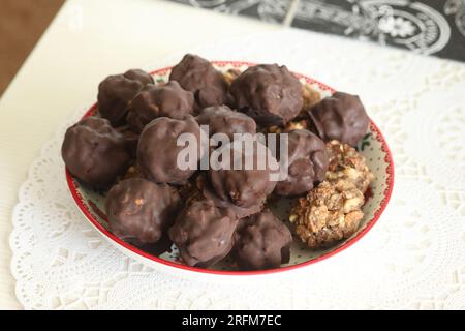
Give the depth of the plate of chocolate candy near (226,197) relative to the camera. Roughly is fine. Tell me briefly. The plate of chocolate candy near (226,197) lies at roughly 46 centimetres from the camera.
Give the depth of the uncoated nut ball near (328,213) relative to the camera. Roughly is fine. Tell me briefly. The uncoated nut ball near (328,213) lies at roughly 49 centimetres from the camera.
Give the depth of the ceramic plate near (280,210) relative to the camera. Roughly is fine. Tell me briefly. The ceramic plate near (280,210) lies at roughly 52 centimetres from the camera.
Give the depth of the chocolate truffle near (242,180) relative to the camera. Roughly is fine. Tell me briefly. The chocolate truffle near (242,180) lies at roughly 45 centimetres from the camera.
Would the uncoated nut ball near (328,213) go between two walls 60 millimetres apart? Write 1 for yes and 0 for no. 1
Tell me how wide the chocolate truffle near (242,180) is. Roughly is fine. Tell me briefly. The width across the chocolate truffle near (242,180) works out to 4 centimetres.
